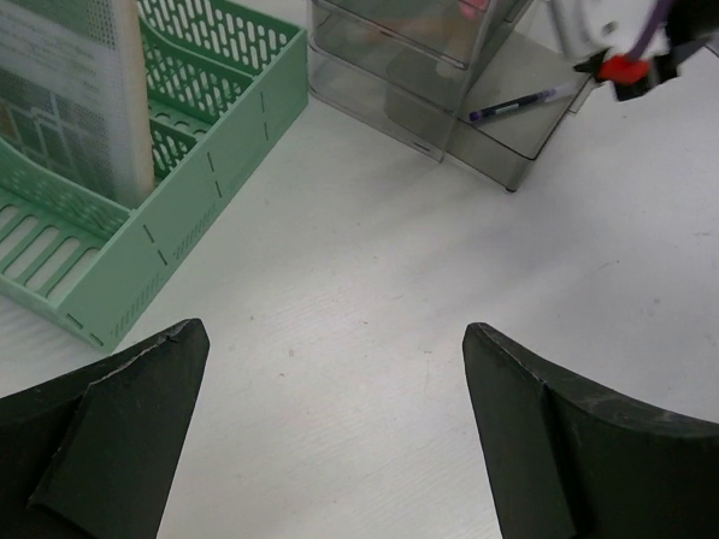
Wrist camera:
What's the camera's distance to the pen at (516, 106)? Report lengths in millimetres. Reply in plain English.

About 525 millimetres.

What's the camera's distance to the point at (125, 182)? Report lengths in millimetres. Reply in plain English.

It's 337 millimetres away.

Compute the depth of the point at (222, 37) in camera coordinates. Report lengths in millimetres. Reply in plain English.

494 millimetres.

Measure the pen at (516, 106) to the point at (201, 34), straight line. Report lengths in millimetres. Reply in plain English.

The distance is about 349 millimetres.

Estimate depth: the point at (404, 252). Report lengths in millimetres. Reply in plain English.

Estimated at 433 millimetres.

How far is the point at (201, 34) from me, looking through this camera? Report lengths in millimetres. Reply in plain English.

502 millimetres from the camera.

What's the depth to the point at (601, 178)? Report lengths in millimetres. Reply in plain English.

Depth: 495 millimetres.

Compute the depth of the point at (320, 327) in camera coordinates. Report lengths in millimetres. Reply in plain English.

392 millimetres or so.

